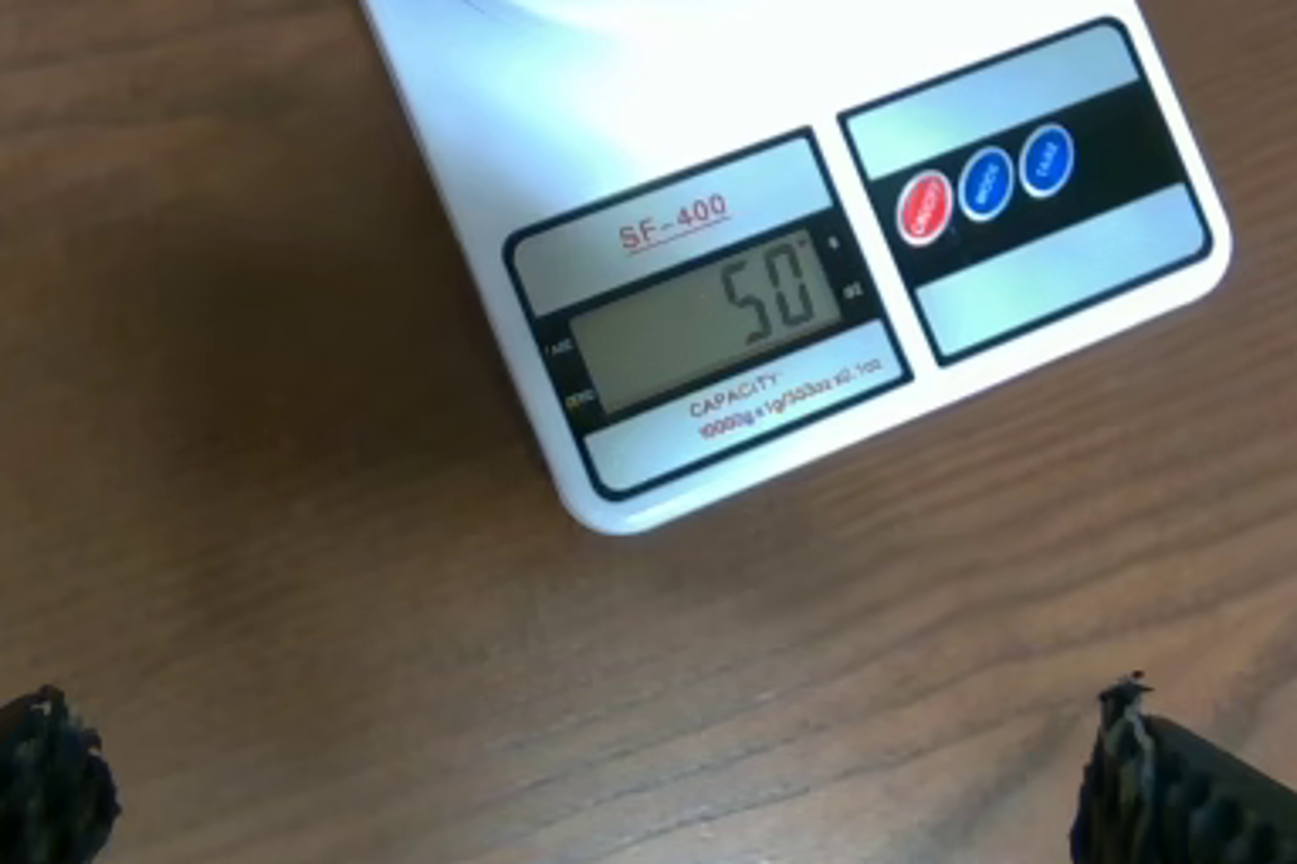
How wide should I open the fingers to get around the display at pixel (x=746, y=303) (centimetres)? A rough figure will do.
2 centimetres

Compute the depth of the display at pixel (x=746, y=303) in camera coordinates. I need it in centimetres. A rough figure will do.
22 centimetres

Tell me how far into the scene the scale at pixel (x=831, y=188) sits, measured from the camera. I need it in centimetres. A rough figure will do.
22 centimetres

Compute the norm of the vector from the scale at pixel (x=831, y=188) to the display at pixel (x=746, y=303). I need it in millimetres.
30 millimetres

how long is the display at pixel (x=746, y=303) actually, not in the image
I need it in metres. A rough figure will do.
0.05 metres

